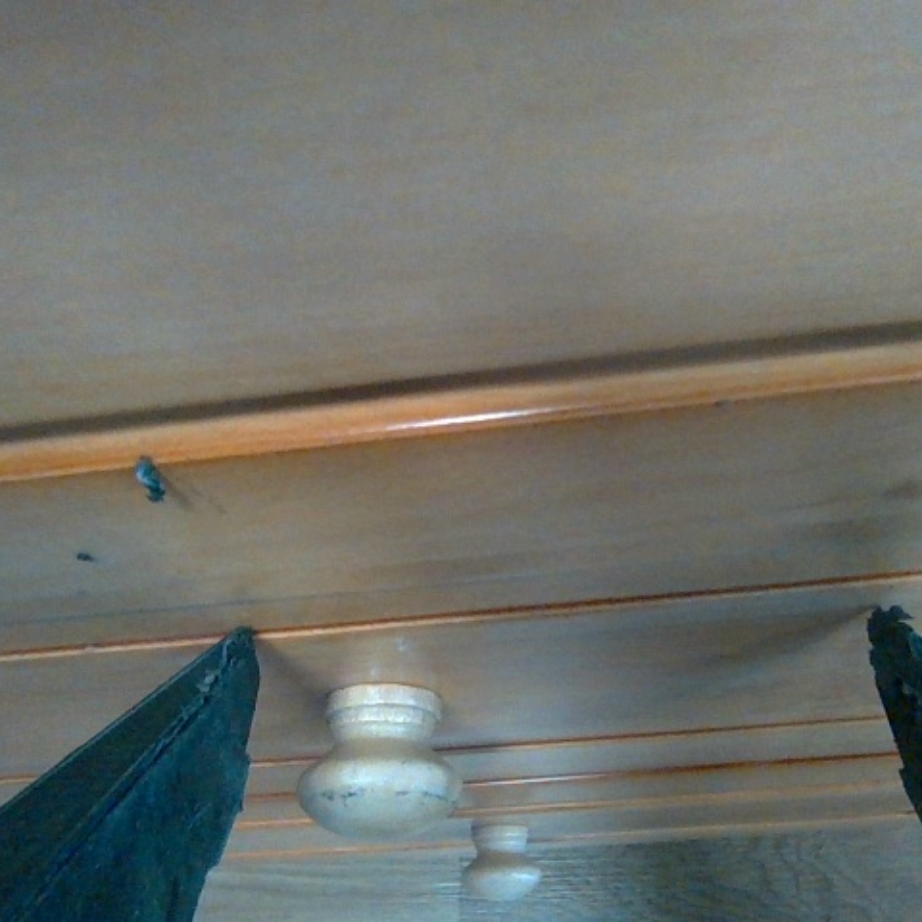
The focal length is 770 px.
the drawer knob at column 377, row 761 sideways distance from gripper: Left: 23 millimetres
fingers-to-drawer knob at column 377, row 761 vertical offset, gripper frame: Down: 18 millimetres
